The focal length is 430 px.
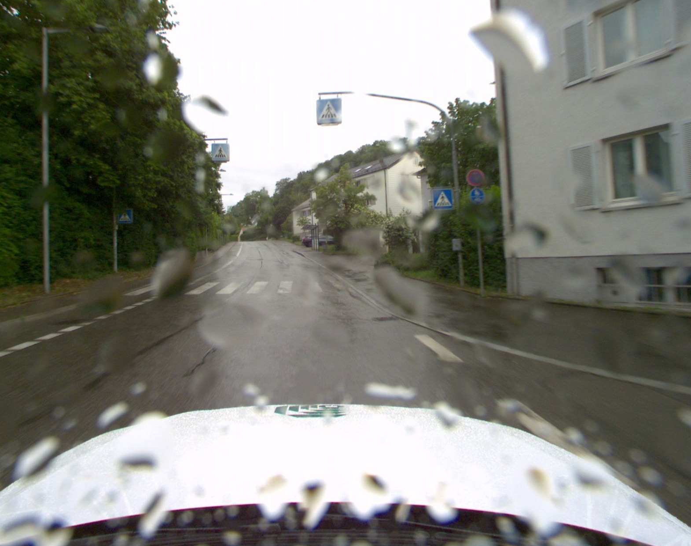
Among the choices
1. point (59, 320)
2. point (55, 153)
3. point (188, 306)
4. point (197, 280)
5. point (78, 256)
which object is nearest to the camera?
point (59, 320)

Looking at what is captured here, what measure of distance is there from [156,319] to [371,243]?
35115 mm

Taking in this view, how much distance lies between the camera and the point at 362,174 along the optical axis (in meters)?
59.3

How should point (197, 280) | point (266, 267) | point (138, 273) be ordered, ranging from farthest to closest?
point (266, 267) > point (138, 273) > point (197, 280)

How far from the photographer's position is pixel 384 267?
2054cm

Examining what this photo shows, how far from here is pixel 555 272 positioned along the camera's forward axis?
10393 mm

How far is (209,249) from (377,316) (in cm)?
3577

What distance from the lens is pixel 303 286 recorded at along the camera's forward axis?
15.2m

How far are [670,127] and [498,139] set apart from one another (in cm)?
343

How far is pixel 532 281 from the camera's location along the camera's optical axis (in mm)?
10833

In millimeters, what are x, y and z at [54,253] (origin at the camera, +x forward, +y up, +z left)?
(12919, 627, 9429)

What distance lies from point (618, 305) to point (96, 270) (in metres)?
16.6

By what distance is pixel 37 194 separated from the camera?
12.0 metres

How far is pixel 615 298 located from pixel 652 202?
2047 millimetres

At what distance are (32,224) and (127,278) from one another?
5.68m

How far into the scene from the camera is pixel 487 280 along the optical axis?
12.0 metres

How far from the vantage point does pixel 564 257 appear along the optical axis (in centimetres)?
1022

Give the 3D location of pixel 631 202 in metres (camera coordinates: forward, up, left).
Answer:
(9.27, 1.46, -5.77)

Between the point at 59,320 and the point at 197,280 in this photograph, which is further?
the point at 197,280

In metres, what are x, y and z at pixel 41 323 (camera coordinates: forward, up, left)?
(8.27, -1.03, 6.27)

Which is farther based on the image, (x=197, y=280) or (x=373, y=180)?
(x=373, y=180)

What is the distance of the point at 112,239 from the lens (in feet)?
57.4

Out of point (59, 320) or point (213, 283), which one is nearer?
point (59, 320)
